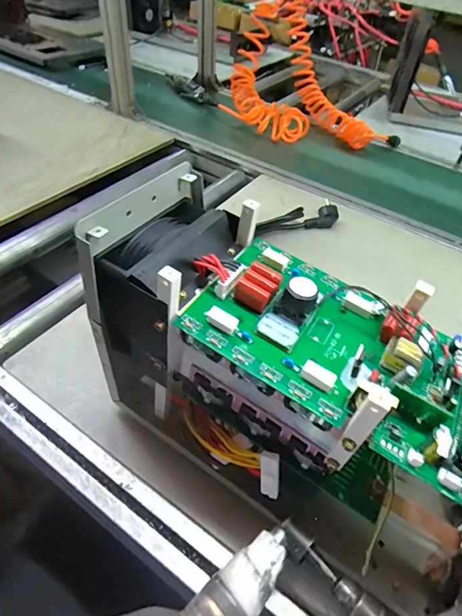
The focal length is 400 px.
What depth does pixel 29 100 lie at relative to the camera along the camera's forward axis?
0.920m

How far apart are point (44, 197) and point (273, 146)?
0.529 meters

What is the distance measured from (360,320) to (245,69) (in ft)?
3.030

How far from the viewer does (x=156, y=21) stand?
1589 millimetres

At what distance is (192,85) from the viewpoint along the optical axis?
1092mm

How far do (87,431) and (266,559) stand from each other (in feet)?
0.749

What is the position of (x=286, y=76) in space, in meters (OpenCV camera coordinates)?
(0.199, -0.834, 1.326)

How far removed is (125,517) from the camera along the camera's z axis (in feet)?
1.297

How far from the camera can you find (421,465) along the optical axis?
0.821 ft

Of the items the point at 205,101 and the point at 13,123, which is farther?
the point at 205,101

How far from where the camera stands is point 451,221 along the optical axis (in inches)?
30.78

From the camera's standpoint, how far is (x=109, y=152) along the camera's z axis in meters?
0.873

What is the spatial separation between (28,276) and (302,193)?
0.682 metres

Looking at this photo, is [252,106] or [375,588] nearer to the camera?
[375,588]

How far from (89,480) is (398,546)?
0.966 feet

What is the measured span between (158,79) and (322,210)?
83.0 cm

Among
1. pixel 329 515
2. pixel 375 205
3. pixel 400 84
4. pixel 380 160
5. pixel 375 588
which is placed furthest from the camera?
pixel 400 84

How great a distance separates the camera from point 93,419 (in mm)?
460

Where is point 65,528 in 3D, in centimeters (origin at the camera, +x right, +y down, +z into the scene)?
(-39.5, 52.4, 105.1)

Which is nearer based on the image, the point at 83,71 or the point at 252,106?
the point at 252,106

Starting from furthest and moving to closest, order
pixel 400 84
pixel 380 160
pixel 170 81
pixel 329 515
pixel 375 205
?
pixel 170 81 → pixel 400 84 → pixel 380 160 → pixel 375 205 → pixel 329 515

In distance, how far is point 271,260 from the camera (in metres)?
0.345

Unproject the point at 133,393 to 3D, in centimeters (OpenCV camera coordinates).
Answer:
(-10.6, 9.1, 45.7)
